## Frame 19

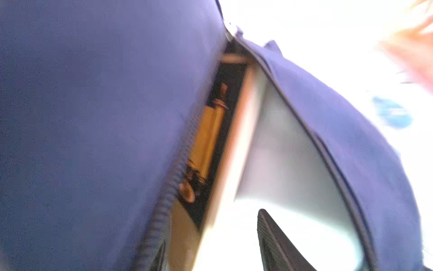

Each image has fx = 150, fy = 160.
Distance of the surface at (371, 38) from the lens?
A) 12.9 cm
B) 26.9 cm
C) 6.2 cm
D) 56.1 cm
A
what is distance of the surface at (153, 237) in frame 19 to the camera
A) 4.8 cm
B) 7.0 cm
B
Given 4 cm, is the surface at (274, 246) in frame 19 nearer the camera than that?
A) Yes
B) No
B
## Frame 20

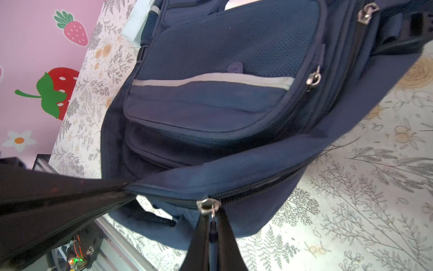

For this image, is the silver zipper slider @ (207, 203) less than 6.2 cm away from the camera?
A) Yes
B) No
B
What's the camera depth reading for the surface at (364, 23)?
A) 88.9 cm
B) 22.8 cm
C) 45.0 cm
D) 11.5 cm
D
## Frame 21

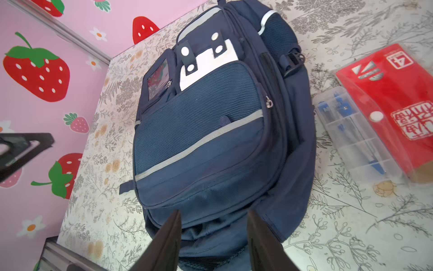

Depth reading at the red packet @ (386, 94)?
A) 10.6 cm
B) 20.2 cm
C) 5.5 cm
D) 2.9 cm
B
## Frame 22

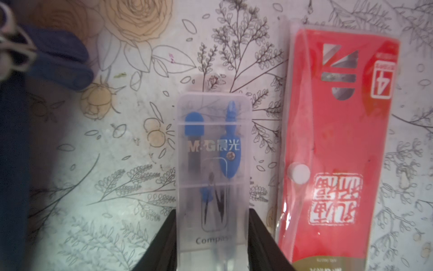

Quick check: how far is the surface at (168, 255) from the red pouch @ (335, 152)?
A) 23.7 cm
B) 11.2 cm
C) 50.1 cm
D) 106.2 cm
B
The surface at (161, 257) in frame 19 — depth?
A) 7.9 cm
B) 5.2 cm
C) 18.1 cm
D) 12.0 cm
A
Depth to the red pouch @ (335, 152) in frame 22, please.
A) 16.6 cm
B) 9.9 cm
B
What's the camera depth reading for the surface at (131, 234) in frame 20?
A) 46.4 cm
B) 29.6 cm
B
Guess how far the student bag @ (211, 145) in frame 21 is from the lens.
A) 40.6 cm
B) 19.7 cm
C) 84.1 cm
B
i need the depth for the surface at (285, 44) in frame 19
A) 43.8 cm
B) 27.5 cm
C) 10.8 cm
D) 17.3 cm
D
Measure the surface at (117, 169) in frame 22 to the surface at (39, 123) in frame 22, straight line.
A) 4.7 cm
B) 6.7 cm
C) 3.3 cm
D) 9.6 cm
A
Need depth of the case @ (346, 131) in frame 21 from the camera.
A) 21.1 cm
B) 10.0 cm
A
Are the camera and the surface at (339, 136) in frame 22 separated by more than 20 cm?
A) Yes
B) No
B
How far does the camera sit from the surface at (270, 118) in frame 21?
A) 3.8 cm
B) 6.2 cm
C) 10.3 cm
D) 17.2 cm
D
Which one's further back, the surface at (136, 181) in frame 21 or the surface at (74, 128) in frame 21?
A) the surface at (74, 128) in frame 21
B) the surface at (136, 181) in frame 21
A
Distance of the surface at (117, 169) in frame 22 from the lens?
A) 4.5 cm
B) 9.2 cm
B
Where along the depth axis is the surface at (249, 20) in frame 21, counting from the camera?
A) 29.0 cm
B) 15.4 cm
A
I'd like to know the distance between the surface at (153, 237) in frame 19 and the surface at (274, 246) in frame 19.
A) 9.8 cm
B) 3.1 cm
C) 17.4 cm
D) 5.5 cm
D
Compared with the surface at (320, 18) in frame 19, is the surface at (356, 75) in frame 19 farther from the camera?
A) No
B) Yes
A
